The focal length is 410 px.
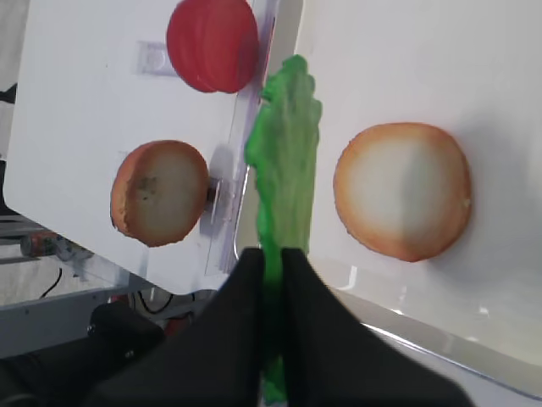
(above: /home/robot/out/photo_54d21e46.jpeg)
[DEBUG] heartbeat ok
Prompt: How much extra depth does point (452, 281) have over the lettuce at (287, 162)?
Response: 161 mm

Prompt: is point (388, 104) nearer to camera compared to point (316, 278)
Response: no

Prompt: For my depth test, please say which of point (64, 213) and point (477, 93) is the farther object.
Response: point (64, 213)

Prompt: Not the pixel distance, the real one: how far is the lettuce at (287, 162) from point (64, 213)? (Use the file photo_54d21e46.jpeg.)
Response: 503 mm

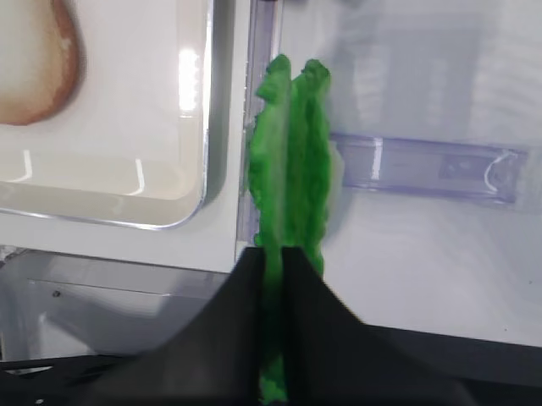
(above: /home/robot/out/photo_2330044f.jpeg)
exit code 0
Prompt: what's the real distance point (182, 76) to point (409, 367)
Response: 216 mm

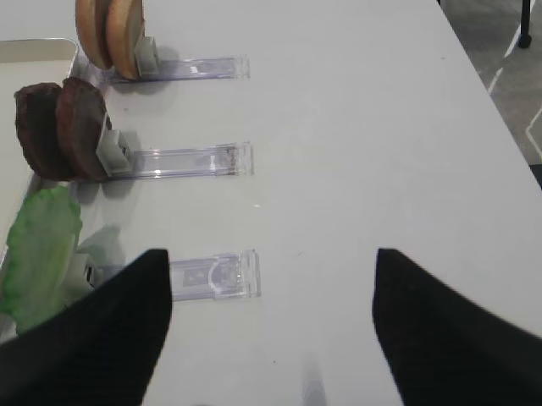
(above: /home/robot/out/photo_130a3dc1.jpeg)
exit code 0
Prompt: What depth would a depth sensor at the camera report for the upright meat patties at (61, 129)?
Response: 328 mm

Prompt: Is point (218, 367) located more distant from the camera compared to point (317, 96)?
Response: no

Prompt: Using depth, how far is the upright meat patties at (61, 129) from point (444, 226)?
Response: 330 mm

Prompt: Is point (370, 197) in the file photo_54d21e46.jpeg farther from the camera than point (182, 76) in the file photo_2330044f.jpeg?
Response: yes

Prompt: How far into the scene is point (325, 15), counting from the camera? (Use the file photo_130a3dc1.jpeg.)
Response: 567 mm

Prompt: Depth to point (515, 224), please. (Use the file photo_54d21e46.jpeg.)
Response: 262 mm

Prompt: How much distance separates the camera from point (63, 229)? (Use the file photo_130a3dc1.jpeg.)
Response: 302 mm

